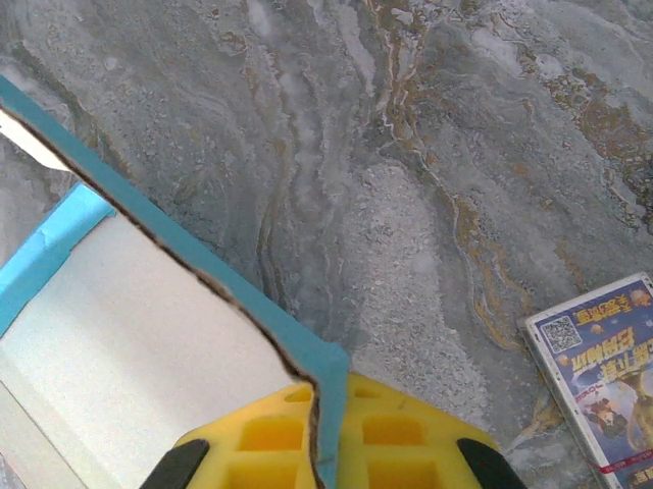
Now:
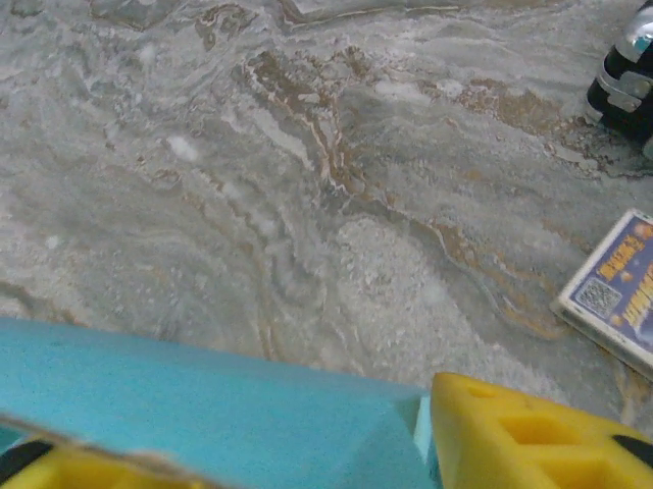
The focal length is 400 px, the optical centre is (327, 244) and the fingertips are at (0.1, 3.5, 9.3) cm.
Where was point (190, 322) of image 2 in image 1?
[206, 192]
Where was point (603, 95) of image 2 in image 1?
out of view
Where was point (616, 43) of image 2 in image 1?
out of view
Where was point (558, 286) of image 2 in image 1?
[535, 308]
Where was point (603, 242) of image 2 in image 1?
[598, 289]
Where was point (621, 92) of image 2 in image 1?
out of view
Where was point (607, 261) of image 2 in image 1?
[589, 308]
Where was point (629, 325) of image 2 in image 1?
[571, 369]
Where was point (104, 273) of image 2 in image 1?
[148, 114]
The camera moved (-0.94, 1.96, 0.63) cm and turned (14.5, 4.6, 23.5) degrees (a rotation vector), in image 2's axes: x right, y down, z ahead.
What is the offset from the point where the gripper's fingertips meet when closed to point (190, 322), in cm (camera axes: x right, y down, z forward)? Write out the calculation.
Same point in image 1: (206, 192)
Lens distortion: small
Without the rotation = (206, 192) rotated by (-14.5, -4.6, -23.5) degrees = (178, 353)
Parallax in y = 353 - 322 = 31 px
Pixels from centre = 353 - 244 = 109 px
Depth = (focal length × move down - pixels from centre × move ahead) / parallax = (400 × 1.96 - 109 × 0.63) / 31 = (784 - 68.67) / 31 = 715.33 / 31 = 23.1 cm
Right of the camera = (x - centre x) × depth / focal length = (190 - 327) × 23.1 / 400 = -7.9 cm
Down from the camera = (y - centre y) × depth / focal length = (322 - 244) × 23.1 / 400 = 4.5 cm
From the fingertips = (right, down, depth) - fingertips = (-7.9, 4.5, 23.1) - (0.1, 3.5, 9.3) = (-8.0, 1.0, 13.8) cm
Between the fingers? no
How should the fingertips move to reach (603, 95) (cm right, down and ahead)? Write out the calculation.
Same point in image 1: out of view, so can't triangulate
Depth ≈ 19.9 cm
Right of the camera ≈ 13.9 cm
Down from the camera ≈ -7.6 cm
From the fingertips = (right, down, depth) - fingertips = (13.9, -7.6, 19.9) - (0.1, 3.5, 9.3) = (13.8, -11.1, 10.6) cm
Between the fingers? no
